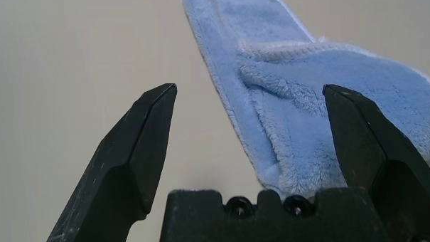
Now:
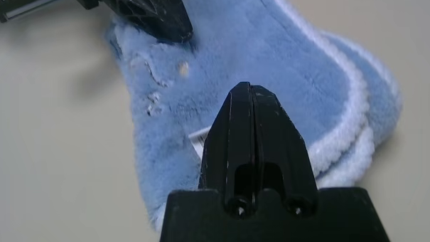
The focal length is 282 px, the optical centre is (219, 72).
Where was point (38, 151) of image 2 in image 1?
[115, 62]
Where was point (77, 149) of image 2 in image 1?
[142, 65]
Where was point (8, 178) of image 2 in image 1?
[97, 73]
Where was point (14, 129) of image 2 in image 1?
[98, 47]
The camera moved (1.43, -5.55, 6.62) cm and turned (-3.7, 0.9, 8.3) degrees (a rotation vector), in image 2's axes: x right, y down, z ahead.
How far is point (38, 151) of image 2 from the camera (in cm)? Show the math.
In image 1: (115, 62)
Lens distortion: small
With the camera's turn undone = (115, 62) rotated by (3.7, -0.9, -8.3) degrees = (108, 59)
Parallax in y = 59 - 151 = -92 px
Pixels from centre = 59 - 72 = -13 px
Depth = (focal length * move down - pixels from centre * move ahead) / parallax = (282 * (-5.55) - (-13) * 6.62) / (-92) = (-1565.1 - (-86.06)) / (-92) = -1479.04 / (-92) = 16.1 cm
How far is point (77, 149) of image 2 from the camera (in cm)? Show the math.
In image 1: (142, 65)
Lens distortion: small
With the camera's turn undone = (142, 65) rotated by (3.7, -0.9, -8.3) degrees = (136, 58)
Parallax in y = 58 - 149 = -91 px
Pixels from centre = 58 - 72 = -14 px
Depth = (focal length * move down - pixels from centre * move ahead) / parallax = (282 * (-5.55) - (-14) * 6.62) / (-91) = (-1565.1 - (-92.68)) / (-91) = -1472.42 / (-91) = 16.2 cm
